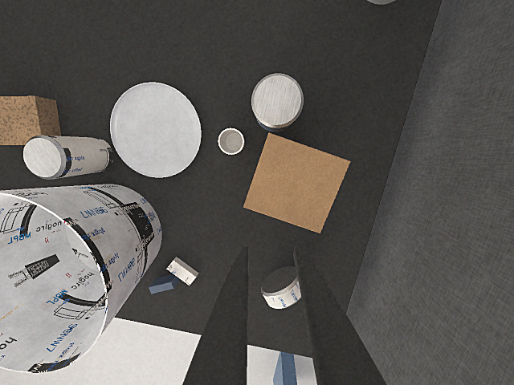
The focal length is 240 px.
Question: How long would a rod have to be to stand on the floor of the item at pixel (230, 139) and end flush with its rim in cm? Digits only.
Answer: 4.1

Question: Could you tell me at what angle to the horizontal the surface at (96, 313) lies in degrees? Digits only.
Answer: 84

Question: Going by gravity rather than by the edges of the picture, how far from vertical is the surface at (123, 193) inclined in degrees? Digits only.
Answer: 7

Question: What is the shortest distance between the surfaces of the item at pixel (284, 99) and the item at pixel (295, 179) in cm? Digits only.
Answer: 1.3

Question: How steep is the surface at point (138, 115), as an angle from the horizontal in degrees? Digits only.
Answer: 0

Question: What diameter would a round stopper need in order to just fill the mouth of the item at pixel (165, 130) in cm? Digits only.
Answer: 17.0

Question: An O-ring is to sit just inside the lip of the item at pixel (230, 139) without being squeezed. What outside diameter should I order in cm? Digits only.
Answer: 4.0

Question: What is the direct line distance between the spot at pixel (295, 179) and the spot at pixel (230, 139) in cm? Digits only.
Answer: 23.6

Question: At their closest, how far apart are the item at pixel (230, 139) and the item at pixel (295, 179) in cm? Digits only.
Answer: 3.7

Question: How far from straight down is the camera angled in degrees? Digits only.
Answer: 11

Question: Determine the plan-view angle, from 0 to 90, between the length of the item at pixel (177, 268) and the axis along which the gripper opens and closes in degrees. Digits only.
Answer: 39

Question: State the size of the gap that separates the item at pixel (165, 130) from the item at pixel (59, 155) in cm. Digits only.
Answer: 1.2

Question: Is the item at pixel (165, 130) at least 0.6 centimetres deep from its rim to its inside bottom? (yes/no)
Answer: yes

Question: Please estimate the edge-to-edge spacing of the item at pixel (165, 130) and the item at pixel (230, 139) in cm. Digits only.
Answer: 4.0

